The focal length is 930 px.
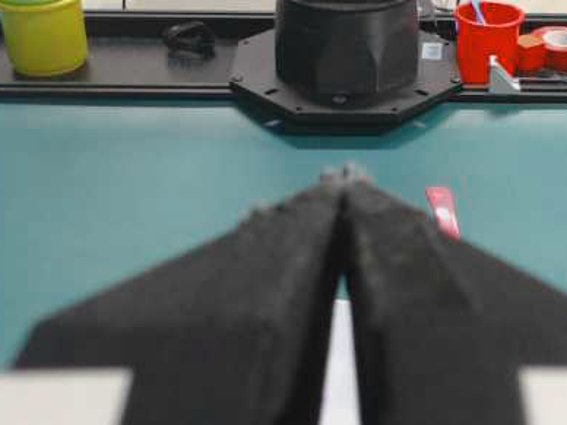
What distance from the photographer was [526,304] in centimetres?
7.1

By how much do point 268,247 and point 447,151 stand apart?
0.654 metres

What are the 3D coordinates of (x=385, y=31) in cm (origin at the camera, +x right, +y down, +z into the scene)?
(8.1, -14.5, 73.4)

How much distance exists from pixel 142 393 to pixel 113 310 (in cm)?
1.2

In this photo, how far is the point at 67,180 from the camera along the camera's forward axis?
0.704 m

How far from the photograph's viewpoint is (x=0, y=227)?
2.147ft

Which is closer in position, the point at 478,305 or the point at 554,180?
the point at 478,305

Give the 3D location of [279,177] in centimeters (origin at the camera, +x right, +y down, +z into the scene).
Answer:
(-0.3, -2.6, 69.5)

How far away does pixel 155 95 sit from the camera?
806 millimetres

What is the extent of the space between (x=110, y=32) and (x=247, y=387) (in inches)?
35.46

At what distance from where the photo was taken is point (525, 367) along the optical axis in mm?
62

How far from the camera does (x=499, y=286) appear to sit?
75 millimetres

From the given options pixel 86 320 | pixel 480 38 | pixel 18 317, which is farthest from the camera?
pixel 480 38

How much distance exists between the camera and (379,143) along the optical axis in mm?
737

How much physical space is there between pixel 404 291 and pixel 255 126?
0.690 m

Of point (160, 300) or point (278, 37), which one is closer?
point (160, 300)

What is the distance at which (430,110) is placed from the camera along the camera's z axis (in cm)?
77.5
